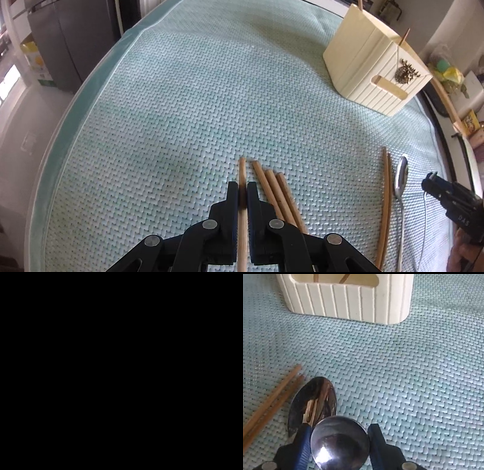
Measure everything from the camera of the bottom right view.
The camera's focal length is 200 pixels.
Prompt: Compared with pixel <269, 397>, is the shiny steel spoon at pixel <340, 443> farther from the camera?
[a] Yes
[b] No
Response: [b]

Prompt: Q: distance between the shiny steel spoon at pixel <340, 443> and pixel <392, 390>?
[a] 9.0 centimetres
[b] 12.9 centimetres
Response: [a]

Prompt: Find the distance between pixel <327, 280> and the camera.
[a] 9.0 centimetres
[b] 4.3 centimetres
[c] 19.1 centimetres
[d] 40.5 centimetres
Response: [c]

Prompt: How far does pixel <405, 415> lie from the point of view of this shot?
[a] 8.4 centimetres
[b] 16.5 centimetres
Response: [b]

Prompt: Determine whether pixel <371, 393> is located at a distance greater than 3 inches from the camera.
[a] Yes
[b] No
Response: [a]

